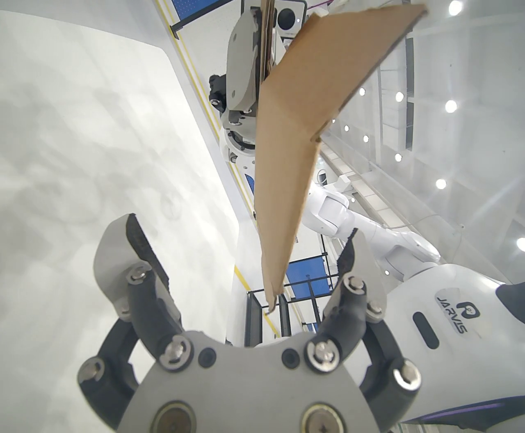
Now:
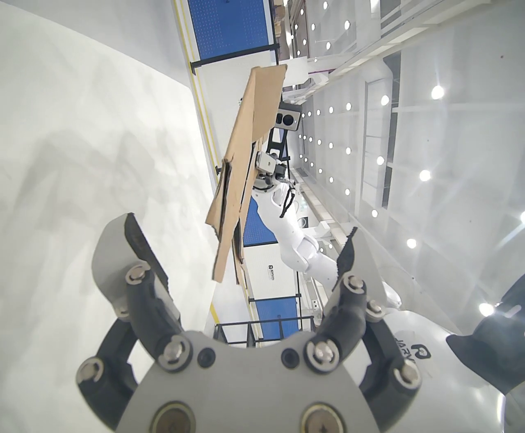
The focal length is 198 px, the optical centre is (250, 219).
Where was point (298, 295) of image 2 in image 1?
[325, 253]
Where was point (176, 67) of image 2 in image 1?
[157, 35]
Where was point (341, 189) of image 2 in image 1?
[358, 137]
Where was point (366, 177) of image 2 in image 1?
[385, 118]
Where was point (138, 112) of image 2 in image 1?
[98, 88]
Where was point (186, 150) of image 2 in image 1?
[173, 123]
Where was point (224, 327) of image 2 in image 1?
[255, 293]
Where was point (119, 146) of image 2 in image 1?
[81, 133]
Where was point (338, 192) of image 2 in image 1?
[355, 140]
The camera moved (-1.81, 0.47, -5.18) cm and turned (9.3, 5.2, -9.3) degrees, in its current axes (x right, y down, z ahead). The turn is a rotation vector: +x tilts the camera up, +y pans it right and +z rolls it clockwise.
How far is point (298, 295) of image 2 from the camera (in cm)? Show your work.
In image 1: (325, 253)
Lens distortion: small
With the camera's turn undone = (325, 253) rotated by (-9.3, -5.2, 9.3) degrees = (299, 296)
Disparity in x = 299 - 298 = 1 px, too small to triangulate
Depth ~ 369.6 cm
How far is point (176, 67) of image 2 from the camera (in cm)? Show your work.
In image 1: (157, 35)
Lens distortion: too large to triangulate
Depth ~ 206.5 cm
